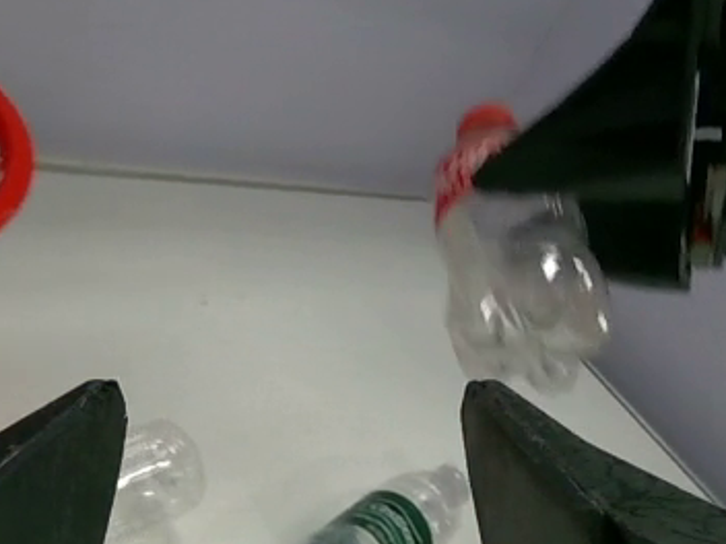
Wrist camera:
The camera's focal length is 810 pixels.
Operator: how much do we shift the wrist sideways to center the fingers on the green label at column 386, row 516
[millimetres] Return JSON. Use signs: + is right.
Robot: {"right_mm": 48}
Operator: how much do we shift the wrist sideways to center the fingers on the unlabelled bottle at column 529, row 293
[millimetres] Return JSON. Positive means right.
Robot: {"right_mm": 79}
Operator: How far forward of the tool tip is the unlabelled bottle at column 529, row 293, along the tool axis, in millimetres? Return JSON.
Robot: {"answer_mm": 99}
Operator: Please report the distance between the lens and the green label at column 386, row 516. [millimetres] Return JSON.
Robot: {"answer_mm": 517}
